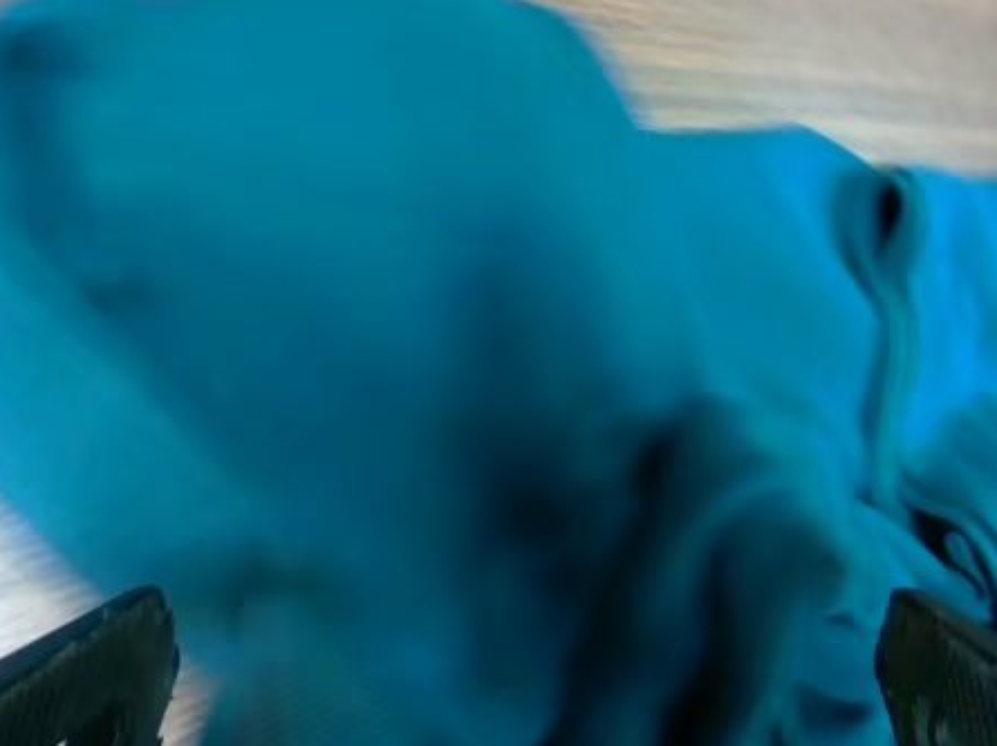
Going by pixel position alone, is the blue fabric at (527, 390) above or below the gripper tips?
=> above
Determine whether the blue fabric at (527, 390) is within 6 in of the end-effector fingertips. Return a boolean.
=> true
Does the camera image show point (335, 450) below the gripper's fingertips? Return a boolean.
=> false
